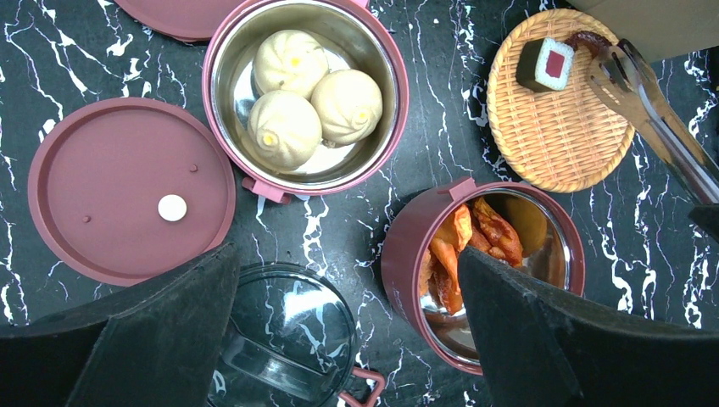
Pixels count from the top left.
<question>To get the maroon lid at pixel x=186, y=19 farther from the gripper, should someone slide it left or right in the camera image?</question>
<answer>left</answer>
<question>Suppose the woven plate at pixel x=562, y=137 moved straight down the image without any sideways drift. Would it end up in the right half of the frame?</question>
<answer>yes</answer>
